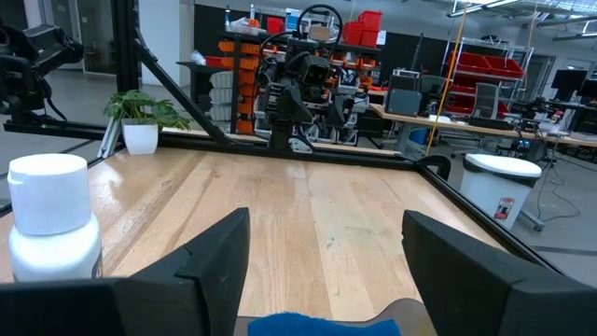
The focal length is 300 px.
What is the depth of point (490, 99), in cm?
413.3
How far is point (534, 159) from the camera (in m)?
2.48
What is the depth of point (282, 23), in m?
2.34
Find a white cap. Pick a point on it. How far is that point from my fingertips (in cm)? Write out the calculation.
Where the fingertips would meet: pixel (328, 223), depth: about 10.9 cm
White cap: pixel (48, 185), depth: about 11.9 cm
Ahead = object depth - fingertip depth = 11.9 - 10.9 = 1.0 cm
Right of the fingertips: about -11.0 cm
Down from the fingertips: about -1.3 cm
Total distance = sqrt(ahead^2 + right^2 + down^2) = sqrt(1.0^2 + (-11.0)^2 + (-1.3)^2) = 11.1 cm
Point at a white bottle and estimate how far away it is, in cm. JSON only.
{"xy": [54, 241], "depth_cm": 12.8}
